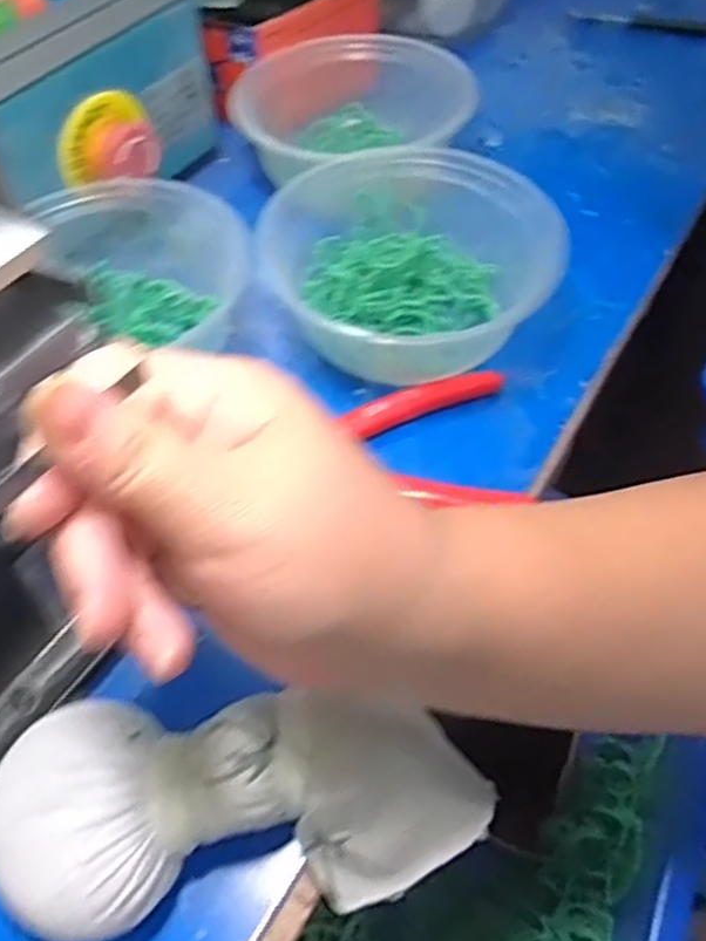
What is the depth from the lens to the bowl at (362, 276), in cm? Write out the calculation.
Edges: (256, 250), (570, 250)
Real size parallel to the image plane ≈ 15.4 cm
Size in the image = 570 − 256 = 314 px
Focal length ≈ 770 px
Depth = focal length × real size / size in the image = 770 × 15.4 / 314 = 37.8 cm
